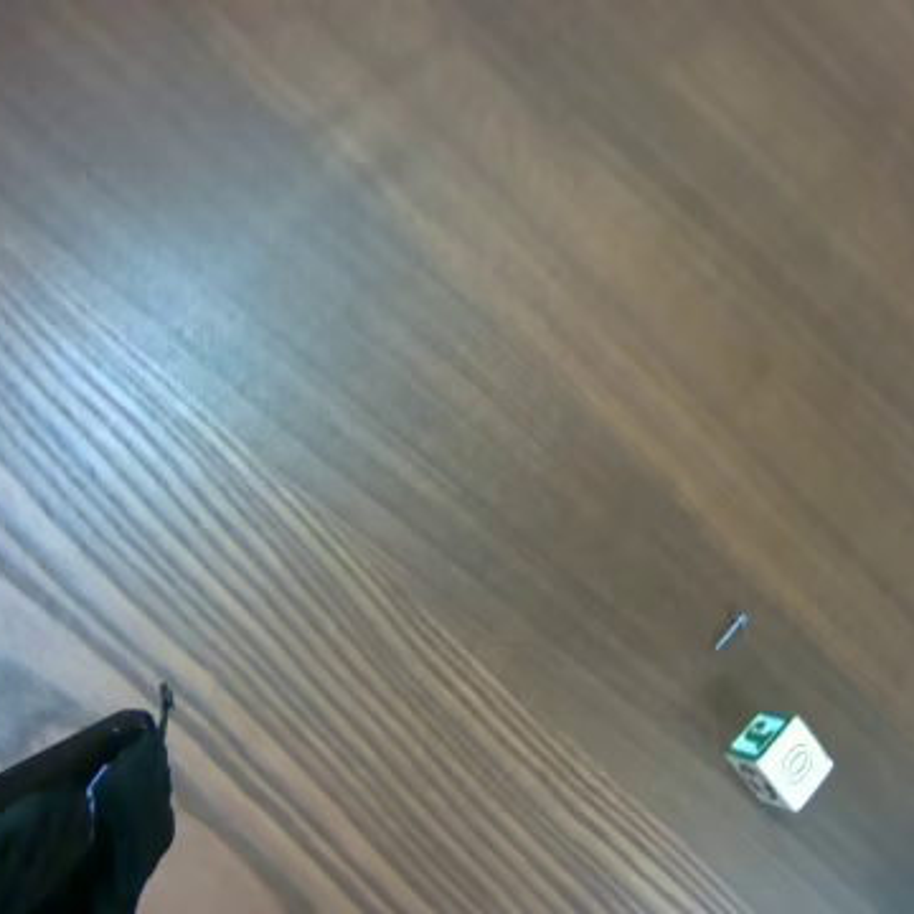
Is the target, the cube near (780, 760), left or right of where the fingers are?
right
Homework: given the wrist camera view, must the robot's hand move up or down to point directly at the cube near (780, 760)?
down
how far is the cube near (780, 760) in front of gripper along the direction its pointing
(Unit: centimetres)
19.8
